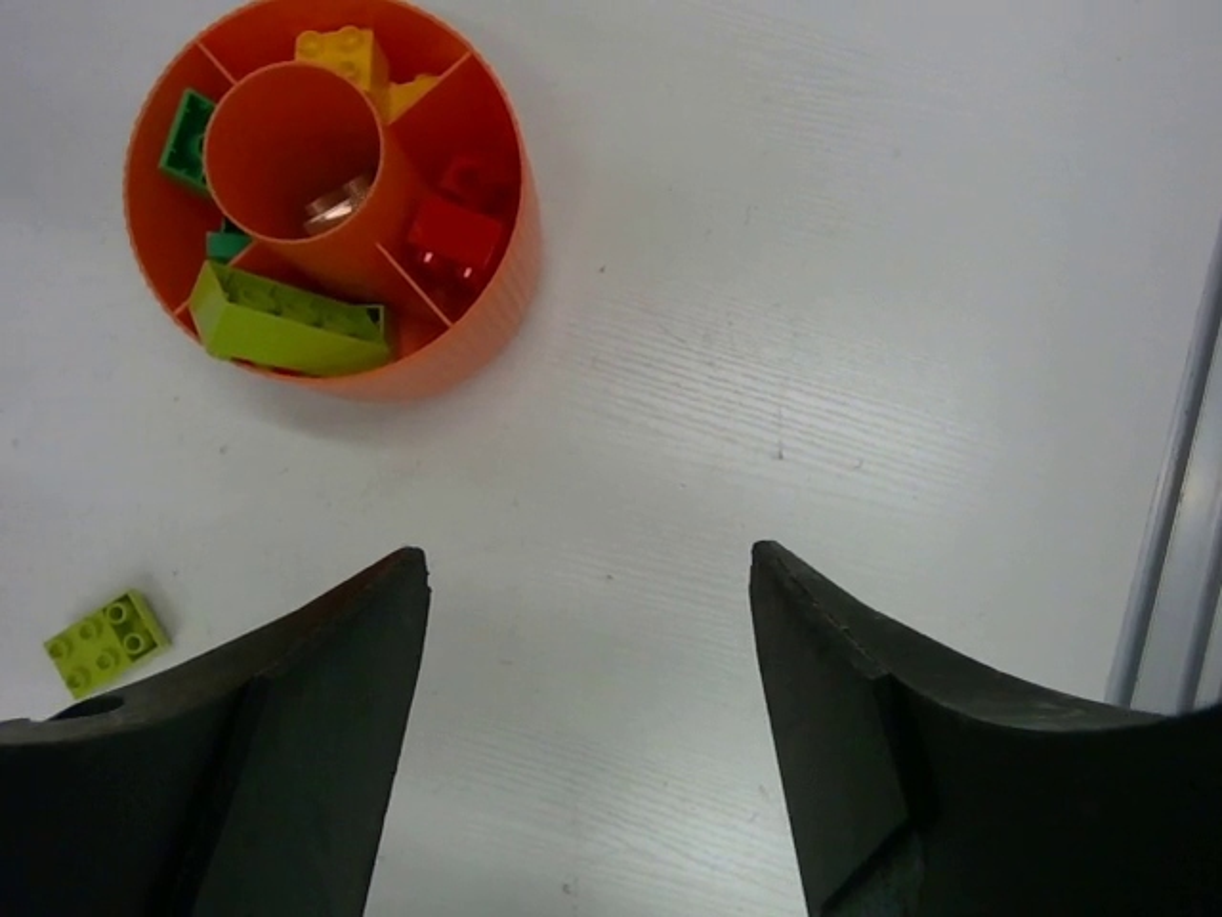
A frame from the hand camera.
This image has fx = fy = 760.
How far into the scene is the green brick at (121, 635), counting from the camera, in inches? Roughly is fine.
14 inches

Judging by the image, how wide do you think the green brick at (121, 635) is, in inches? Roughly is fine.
1 inch

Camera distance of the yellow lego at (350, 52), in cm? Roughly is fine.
29 centimeters

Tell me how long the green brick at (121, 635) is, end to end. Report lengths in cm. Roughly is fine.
5 centimeters

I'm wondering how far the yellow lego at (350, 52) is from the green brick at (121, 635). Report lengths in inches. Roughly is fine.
11 inches

